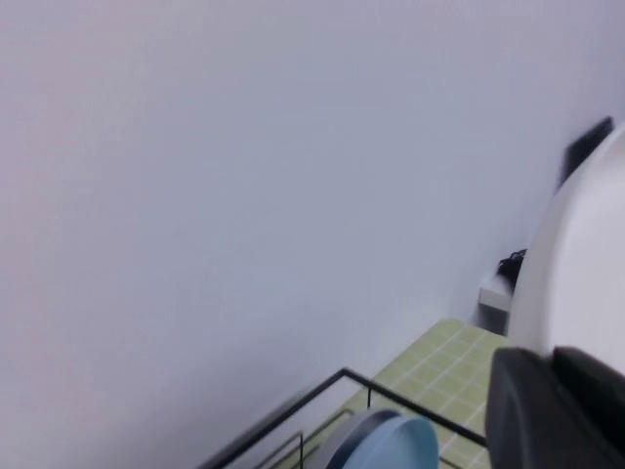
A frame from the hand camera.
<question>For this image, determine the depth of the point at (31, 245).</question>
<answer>around 34.5 centimeters</answer>
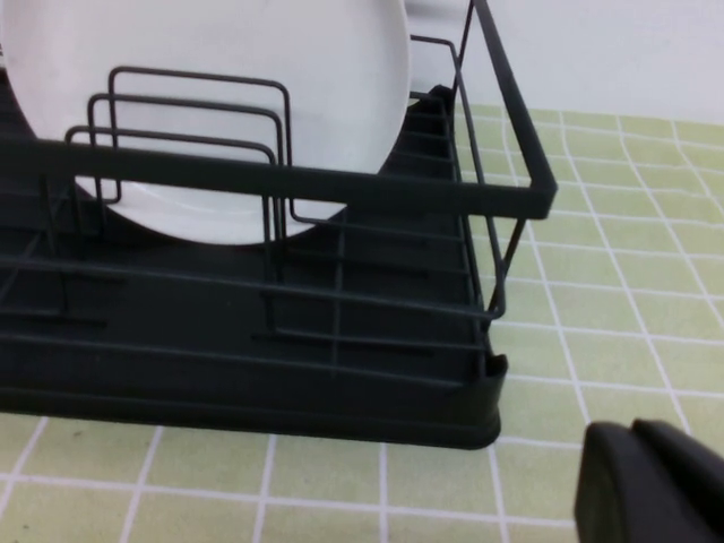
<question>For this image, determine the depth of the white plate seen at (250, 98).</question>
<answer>around 37.4 centimeters</answer>
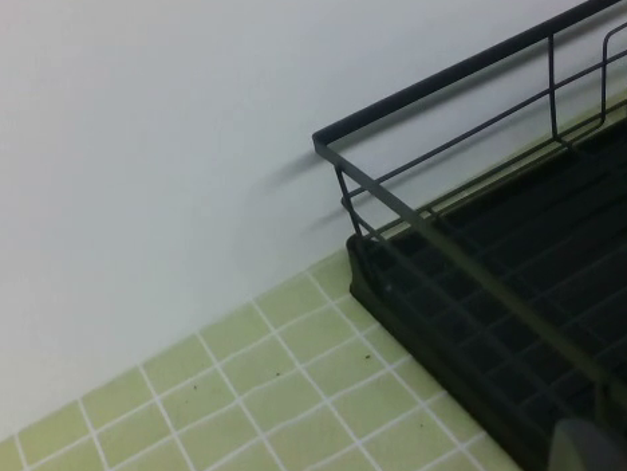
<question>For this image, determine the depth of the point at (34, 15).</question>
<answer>around 42.1 centimeters</answer>
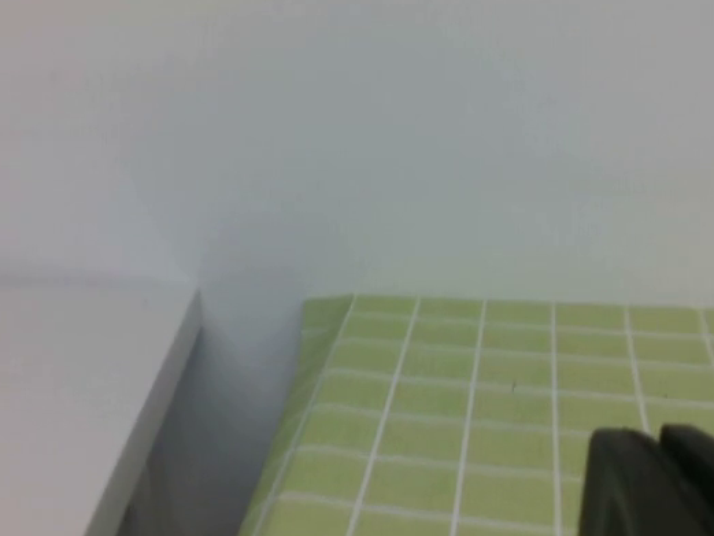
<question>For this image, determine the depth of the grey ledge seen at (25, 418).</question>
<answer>around 49.0 centimeters</answer>
